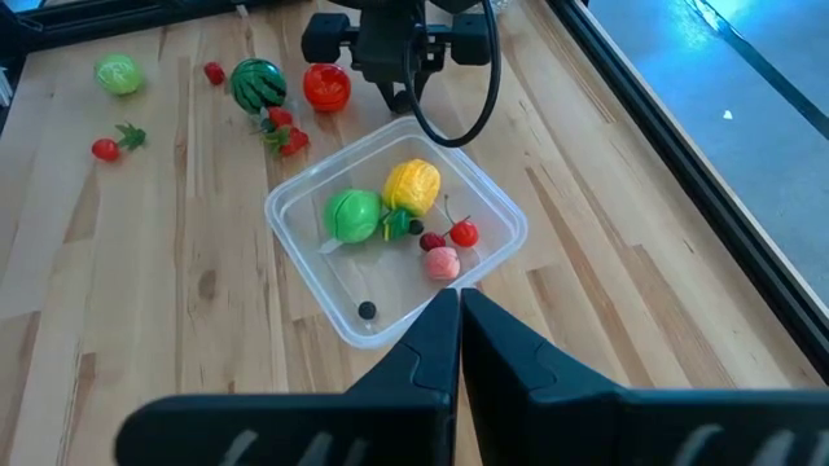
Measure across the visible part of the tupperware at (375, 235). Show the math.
Real size ≈ 20.7 cm
Edge pixels: (307, 286), (473, 163)
Apparent size = √((473 - 307)² + (286 - 163)²) = 207 px
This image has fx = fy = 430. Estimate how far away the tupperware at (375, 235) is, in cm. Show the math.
Depth = focal length × real size / apparent size = 430 × 20.7 / 207 = 43.0 cm
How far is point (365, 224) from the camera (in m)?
0.385
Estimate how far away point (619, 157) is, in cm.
44.3
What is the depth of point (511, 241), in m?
0.400
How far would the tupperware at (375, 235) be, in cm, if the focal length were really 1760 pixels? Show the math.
Depth = focal length × real size / apparent size = 1760 × 20.7 / 207 = 176.0 cm
